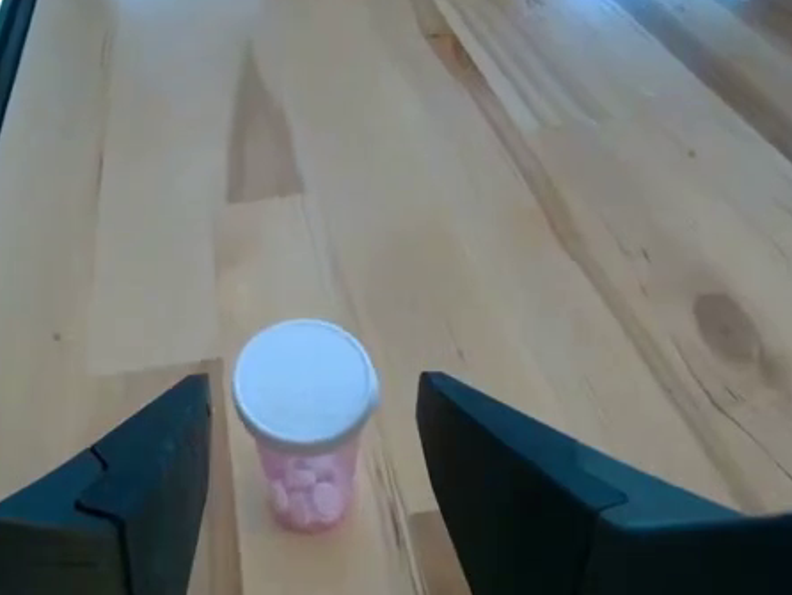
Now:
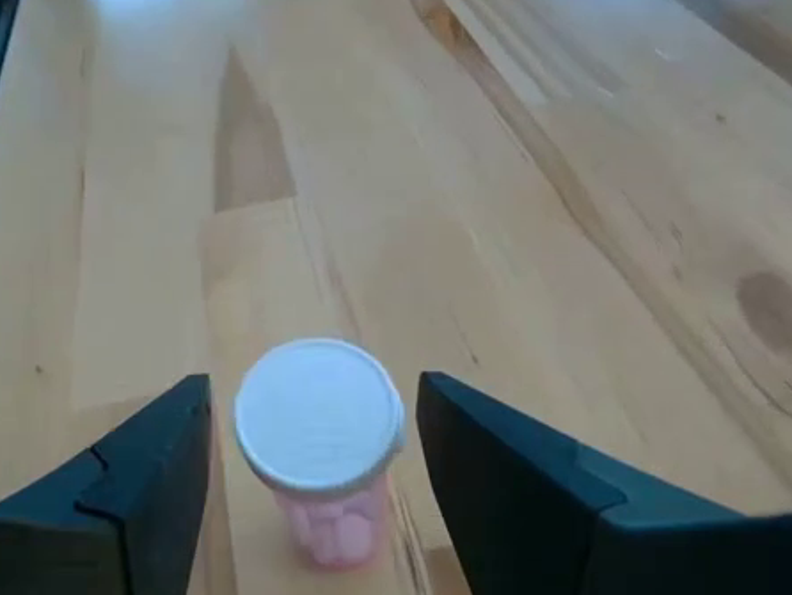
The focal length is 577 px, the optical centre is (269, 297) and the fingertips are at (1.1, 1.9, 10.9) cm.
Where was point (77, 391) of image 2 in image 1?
[92, 358]
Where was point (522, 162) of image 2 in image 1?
[514, 181]
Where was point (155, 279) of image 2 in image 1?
[168, 261]
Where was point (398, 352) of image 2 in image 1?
[392, 345]
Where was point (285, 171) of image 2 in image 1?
[294, 171]
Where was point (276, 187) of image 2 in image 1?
[285, 185]
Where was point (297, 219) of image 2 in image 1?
[304, 216]
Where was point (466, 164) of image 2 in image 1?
[461, 178]
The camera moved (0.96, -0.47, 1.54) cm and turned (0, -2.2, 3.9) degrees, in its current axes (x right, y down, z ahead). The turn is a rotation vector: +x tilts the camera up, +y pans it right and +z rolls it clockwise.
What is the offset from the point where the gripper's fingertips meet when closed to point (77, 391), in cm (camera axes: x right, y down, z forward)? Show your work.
Same point in image 1: (92, 358)
Lens distortion: small
Without the rotation = (92, 358) rotated by (0, 2.2, -3.9) degrees = (120, 368)
Shift in x = 120 - 77 = 43 px
Pixels from centre = 120 - 269 = -149 px
Depth = (focal length * move right - pixels from centre * move ahead) / shift = (577 * 0.96 - (-149) * 1.54) / 43 = (553.92 - (-229.46)) / 43 = 783.38 / 43 = 18.2 cm
Right of the camera = (x - centre x) * depth / focal length = (77 - 269) * 18.2 / 577 = -6.1 cm
Down from the camera = (y - centre y) * depth / focal length = (391 - 297) * 18.2 / 577 = 3.0 cm
From the fingertips = (right, down, depth) - fingertips = (-6.1, 3.0, 18.2) - (1.1, 1.9, 10.9) = (-7.2, 1.1, 7.3) cm
Between the fingers? no
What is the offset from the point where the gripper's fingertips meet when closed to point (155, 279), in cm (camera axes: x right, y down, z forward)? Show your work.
Same point in image 1: (168, 261)
Lens distortion: small
Without the rotation = (168, 261) rotated by (0, 2.2, -3.9) degrees = (188, 267)
Shift in x = 188 - 155 = 33 px
Pixels from centre = 188 - 269 = -81 px
Depth = (focal length * move right - pixels from centre * move ahead) / shift = (577 * 0.96 - (-81) * 1.54) / 33 = (553.92 - (-124.74)) / 33 = 678.66 / 33 = 20.6 cm
Right of the camera = (x - centre x) * depth / focal length = (155 - 269) * 20.6 / 577 = -4.1 cm
Down from the camera = (y - centre y) * depth / focal length = (279 - 297) * 20.6 / 577 = -0.6 cm
From the fingertips = (right, down, depth) - fingertips = (-4.1, -0.6, 20.6) - (1.1, 1.9, 10.9) = (-5.2, -2.5, 9.7) cm
Between the fingers? no
